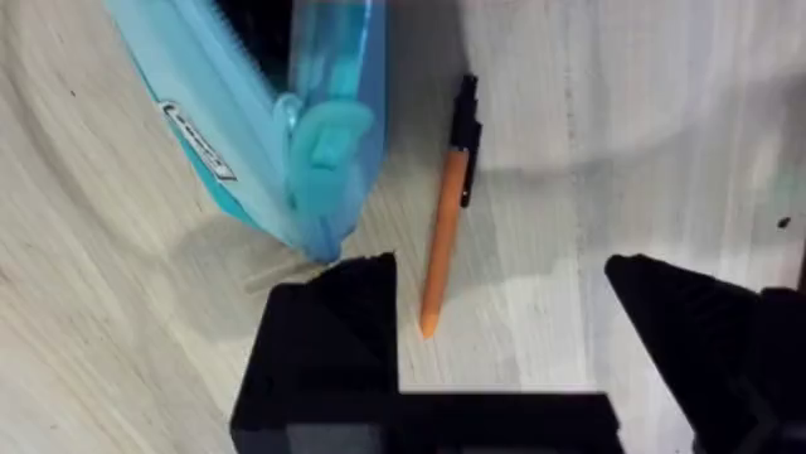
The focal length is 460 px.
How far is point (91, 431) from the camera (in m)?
0.27
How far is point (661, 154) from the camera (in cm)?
24.5
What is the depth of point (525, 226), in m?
0.25
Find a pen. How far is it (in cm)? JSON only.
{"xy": [466, 128], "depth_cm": 21.4}
